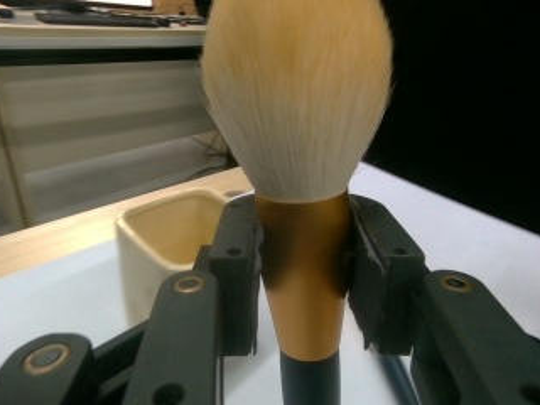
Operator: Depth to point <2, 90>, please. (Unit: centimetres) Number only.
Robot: 116.0
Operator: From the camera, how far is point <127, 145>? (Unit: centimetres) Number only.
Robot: 158.1
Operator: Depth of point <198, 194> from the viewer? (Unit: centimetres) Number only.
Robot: 28.3
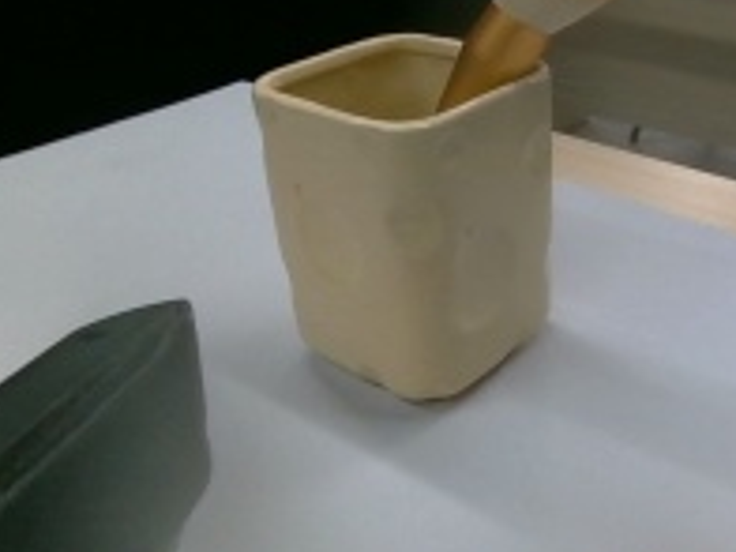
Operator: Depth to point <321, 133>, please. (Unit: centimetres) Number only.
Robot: 25.5
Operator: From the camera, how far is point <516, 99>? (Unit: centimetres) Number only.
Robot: 25.7
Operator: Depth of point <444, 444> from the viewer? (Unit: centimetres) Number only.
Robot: 27.7
